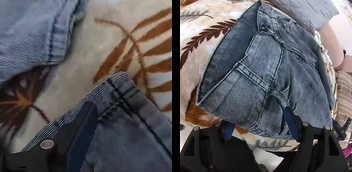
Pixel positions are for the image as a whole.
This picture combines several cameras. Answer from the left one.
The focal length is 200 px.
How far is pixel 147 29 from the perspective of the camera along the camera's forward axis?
155 mm

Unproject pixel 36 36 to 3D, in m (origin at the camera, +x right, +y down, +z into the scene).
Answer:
(-0.046, -0.042, 0.169)

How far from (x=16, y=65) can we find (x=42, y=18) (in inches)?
1.98

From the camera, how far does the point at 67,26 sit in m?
0.17

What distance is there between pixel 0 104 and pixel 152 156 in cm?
16.7

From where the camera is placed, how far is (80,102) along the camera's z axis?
161mm

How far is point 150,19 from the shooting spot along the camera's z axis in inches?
6.17

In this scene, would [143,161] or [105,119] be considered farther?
[105,119]

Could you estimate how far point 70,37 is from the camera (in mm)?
193

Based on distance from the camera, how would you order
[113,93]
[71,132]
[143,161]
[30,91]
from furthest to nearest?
[30,91]
[113,93]
[143,161]
[71,132]

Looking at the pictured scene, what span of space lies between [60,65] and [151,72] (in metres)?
0.09

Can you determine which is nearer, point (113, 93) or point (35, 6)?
point (113, 93)

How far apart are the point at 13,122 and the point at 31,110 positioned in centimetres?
2.7

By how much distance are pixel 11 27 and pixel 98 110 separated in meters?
0.12

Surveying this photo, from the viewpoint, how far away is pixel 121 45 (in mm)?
163

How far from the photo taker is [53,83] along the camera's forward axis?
7.24 inches

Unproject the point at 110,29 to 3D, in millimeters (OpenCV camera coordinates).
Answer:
(22, -51, 174)

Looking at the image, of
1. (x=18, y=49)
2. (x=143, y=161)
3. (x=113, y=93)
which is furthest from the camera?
(x=18, y=49)

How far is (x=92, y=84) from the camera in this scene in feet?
0.54

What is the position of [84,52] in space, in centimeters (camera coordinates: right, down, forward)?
(-0.2, -3.0, 17.9)

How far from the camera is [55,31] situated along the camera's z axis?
169 mm

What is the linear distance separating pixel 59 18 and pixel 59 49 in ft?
0.09

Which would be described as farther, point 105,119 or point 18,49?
point 18,49
